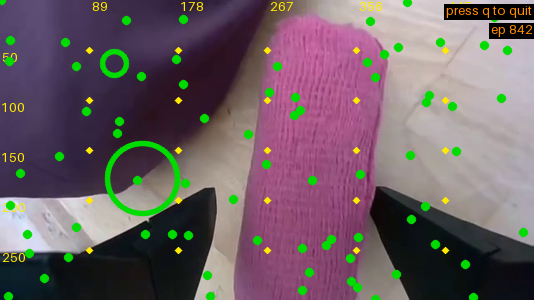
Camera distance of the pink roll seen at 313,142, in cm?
8 centimetres

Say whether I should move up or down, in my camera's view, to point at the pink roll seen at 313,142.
up

